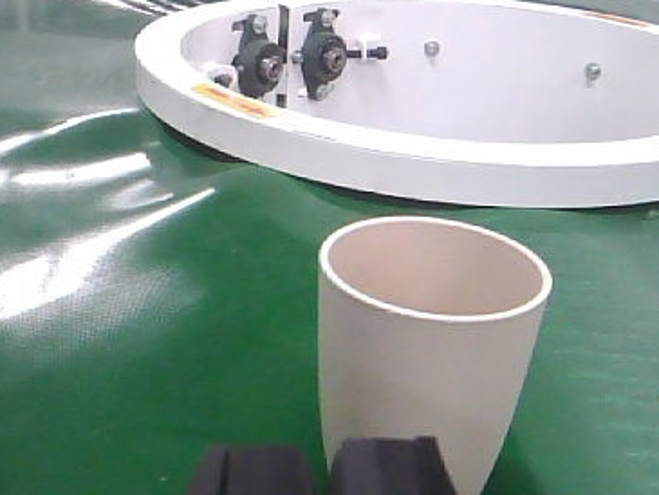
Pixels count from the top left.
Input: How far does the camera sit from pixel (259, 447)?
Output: about 11.8 cm
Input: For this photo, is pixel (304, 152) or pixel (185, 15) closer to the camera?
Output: pixel (304, 152)
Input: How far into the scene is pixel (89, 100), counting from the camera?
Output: about 77.1 cm
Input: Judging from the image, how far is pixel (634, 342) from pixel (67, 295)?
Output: about 29.5 cm
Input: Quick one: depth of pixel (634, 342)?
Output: about 46.4 cm
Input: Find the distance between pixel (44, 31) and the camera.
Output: about 98.2 cm
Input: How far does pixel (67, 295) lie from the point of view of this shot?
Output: about 46.3 cm
